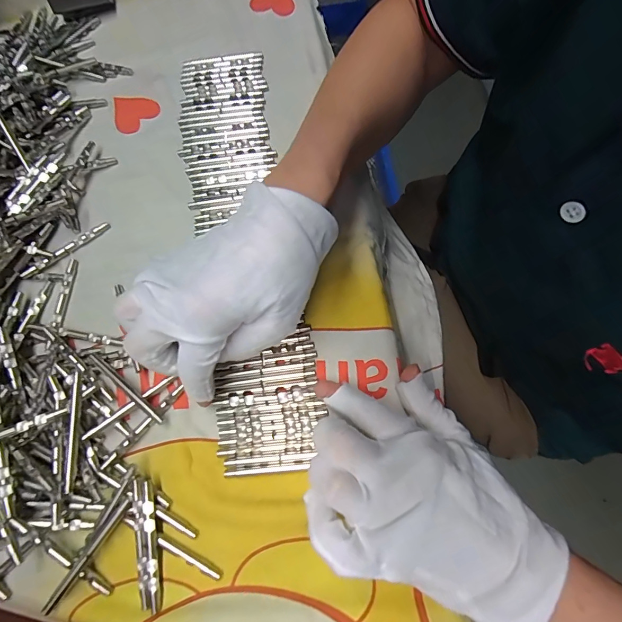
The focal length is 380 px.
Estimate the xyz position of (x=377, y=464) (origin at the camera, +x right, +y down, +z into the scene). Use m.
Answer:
(0.032, 0.073, 0.179)

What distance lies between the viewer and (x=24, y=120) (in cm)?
28.7

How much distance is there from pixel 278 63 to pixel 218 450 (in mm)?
310

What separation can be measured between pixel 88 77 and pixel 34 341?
232mm

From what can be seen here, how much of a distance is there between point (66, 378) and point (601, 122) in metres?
0.312

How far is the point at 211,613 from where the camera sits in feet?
0.673

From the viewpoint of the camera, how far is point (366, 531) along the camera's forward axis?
0.574 ft

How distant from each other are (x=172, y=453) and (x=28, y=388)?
0.106 m

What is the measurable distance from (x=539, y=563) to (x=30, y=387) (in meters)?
0.305

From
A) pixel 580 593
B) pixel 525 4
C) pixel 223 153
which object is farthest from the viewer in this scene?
pixel 223 153

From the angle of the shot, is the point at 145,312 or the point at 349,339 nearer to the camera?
the point at 145,312

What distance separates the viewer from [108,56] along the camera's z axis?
13.00 inches

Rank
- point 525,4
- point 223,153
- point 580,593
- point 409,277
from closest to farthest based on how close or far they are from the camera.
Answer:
1. point 580,593
2. point 525,4
3. point 223,153
4. point 409,277

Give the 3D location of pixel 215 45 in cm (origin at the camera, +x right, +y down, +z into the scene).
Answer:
(-8.2, -22.8, 32.4)

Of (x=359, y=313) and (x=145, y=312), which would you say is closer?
(x=145, y=312)

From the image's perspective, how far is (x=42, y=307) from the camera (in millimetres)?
264

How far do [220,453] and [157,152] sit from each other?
0.770 feet

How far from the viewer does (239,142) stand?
29.5cm

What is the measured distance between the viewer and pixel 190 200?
0.287 metres

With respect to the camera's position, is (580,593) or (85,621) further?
(85,621)

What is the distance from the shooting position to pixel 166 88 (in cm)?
31.8

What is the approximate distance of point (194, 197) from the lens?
0.285 m

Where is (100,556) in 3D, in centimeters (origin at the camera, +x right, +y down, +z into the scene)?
(-12.2, 14.2, 21.8)
